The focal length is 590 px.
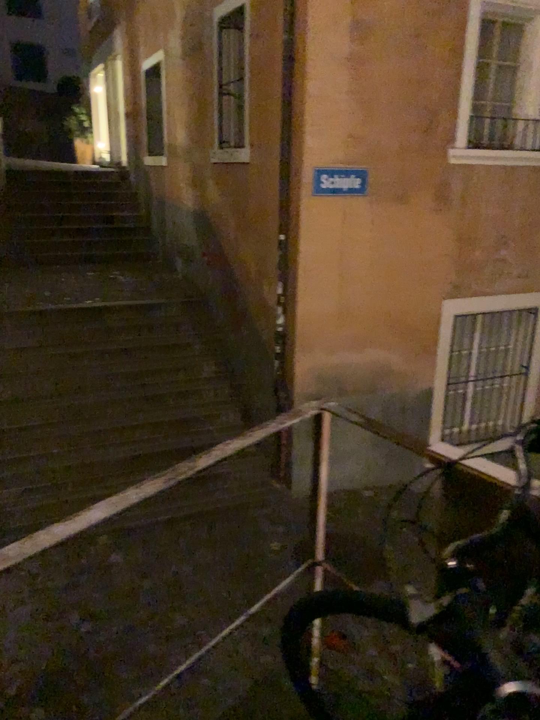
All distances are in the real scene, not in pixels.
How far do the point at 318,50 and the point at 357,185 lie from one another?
1.05 metres

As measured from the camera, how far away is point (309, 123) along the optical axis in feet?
15.2

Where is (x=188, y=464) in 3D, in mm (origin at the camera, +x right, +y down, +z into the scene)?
(-156, 217, 1153)

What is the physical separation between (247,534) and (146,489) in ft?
13.5

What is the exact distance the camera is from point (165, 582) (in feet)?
14.1

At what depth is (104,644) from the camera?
146 inches

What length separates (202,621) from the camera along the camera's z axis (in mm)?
3975

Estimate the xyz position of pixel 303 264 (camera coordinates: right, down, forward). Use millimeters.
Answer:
(293, -738, 4996)

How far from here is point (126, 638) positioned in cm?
376

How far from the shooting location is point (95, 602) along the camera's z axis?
4.05m

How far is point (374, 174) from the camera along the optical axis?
16.1 feet

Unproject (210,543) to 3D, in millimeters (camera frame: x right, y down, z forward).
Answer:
(-470, 1549, 4824)

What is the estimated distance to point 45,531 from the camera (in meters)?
0.89

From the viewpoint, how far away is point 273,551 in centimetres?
473

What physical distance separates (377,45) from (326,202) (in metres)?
1.24
